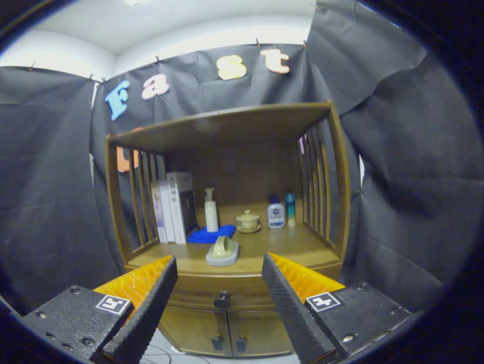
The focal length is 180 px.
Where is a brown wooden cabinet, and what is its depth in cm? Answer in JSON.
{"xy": [344, 207], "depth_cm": 30.2}
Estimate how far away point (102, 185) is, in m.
1.089
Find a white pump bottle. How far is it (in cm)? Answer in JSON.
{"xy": [210, 209], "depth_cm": 66.9}
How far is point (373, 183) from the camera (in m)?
0.711
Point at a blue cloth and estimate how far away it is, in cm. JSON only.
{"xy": [209, 237], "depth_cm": 59.0}
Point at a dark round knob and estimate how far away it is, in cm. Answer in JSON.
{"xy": [221, 300], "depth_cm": 30.3}
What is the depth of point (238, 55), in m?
1.074
